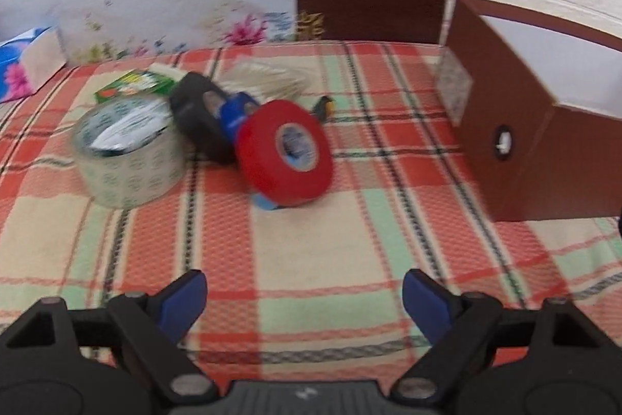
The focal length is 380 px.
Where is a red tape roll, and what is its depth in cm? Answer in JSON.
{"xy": [283, 153], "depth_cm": 24.7}
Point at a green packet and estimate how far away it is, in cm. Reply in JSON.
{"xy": [135, 82], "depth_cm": 33.9}
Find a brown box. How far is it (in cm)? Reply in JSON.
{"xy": [567, 119], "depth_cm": 18.2}
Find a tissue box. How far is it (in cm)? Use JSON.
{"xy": [10, 70], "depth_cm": 34.1}
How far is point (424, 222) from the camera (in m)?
0.25
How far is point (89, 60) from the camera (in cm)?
44.6
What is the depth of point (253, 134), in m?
0.24
